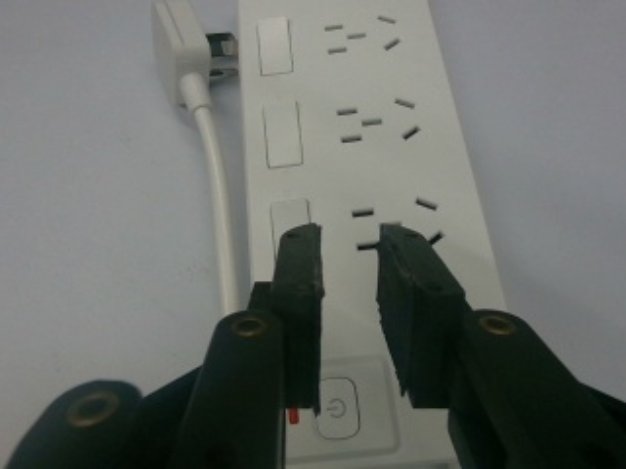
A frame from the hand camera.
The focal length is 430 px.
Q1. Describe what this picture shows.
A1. Two dark gripper fingers reach over a white power strip lying on a pale surface, with a white plug and cord to its left.

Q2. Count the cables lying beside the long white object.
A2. There is one cable.

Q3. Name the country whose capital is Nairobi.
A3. Kenya

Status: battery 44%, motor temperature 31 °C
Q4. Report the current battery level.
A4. 44%

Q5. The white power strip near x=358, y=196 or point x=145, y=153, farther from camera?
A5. point x=145, y=153

